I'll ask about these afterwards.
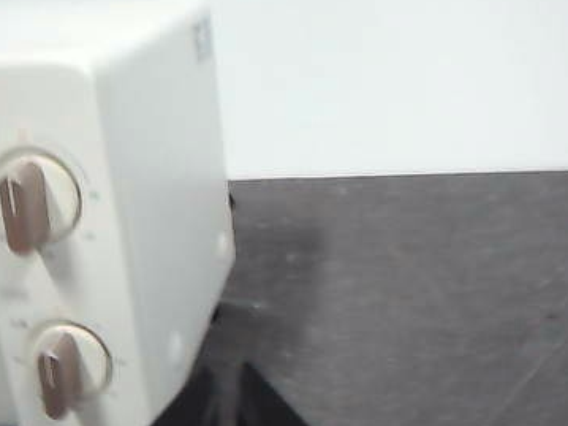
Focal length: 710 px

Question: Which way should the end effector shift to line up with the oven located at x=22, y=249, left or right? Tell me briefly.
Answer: Left, I think.

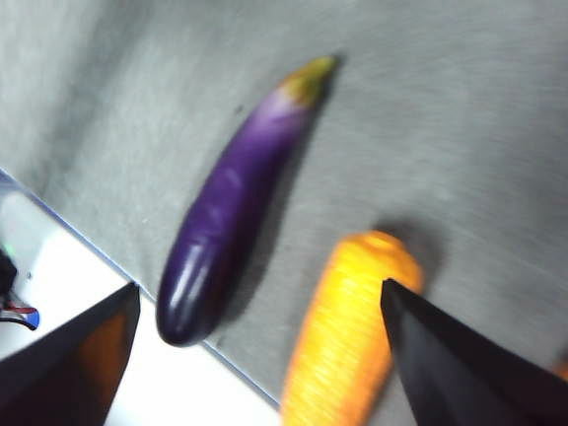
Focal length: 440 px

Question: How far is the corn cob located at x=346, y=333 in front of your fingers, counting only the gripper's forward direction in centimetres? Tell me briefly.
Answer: 7.3cm or so.

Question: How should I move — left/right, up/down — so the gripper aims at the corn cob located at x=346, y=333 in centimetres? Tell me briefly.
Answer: 4.1cm to the right and 7.2cm down should do it.

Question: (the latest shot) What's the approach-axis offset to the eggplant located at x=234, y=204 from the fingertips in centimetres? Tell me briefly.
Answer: About 13.3cm, forward only.

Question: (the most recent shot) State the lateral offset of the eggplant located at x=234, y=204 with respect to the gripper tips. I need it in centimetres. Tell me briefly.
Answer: 1.6cm to the left, more or less.

